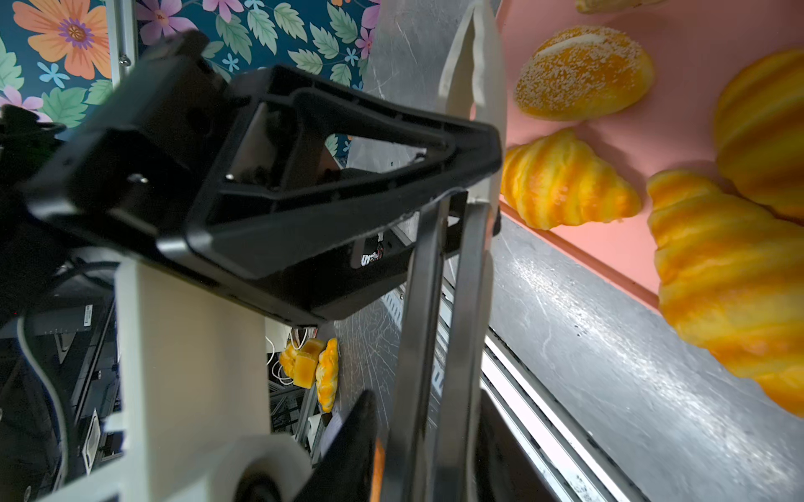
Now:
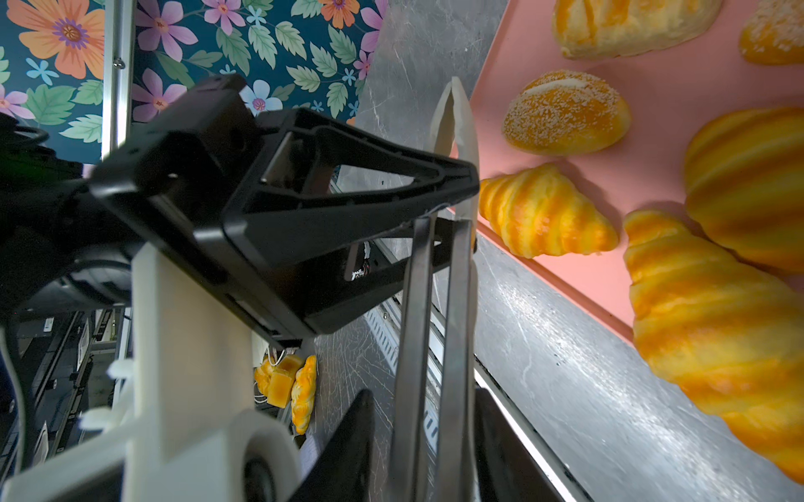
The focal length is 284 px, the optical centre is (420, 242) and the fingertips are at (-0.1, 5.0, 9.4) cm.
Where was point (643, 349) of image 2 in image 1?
[670, 315]
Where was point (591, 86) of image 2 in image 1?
[610, 41]
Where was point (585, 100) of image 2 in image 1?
[603, 56]
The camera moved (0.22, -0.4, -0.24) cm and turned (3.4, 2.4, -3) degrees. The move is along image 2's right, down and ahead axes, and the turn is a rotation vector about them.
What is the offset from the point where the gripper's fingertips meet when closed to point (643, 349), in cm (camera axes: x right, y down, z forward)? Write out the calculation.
Match in image 1: (670, 315)
Lens distortion: small
Corrected for the turn = (670, 315) rotated by (-3.4, -2.4, 3) degrees = (649, 343)
Shift in x = 649 - 643 = 6 px, too small to triangulate
Depth by eye ~ 18.6 cm
Right of the camera ~ 14.6 cm
Down from the camera ~ 6.6 cm
Offset = (right, down, depth) - fingertips = (14.6, 6.6, 18.6) - (-0.1, 5.0, 9.4) = (14.7, 1.6, 9.2) cm
Between the fingers? no
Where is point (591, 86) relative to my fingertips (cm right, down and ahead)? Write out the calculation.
Match in image 1: (610, 41)
Lens distortion: small
Corrected for the turn = (610, 41) rotated by (-3.4, -2.4, 3) degrees = (596, 79)
Shift in y = 79 - 86 = -7 px, too small to triangulate
Depth by eye ~ 22.5 cm
Right of the camera ~ 13.5 cm
Down from the camera ~ -11.6 cm
Offset = (right, down, depth) - fingertips = (13.5, -11.6, 22.5) - (-0.1, 5.0, 9.4) = (13.6, -16.6, 13.1) cm
Between the fingers? no
